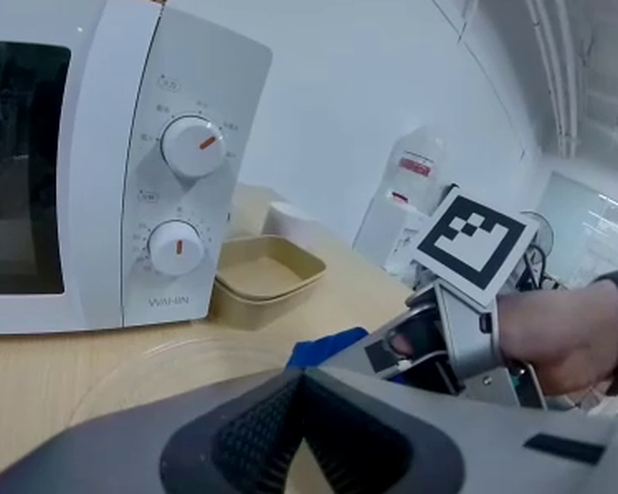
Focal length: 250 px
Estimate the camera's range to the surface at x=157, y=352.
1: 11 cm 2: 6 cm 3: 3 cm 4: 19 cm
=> 4
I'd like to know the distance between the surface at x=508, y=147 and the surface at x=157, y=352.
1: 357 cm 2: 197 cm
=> 1
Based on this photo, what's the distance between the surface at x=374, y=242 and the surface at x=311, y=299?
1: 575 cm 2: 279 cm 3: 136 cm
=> 3
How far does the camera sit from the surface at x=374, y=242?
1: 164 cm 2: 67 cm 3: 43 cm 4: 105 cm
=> 1
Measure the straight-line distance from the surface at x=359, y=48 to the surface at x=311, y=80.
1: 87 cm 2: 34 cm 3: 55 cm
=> 2
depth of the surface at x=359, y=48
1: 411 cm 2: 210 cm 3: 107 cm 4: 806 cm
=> 3
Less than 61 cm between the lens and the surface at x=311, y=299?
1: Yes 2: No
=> 1
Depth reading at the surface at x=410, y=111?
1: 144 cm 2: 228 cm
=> 1
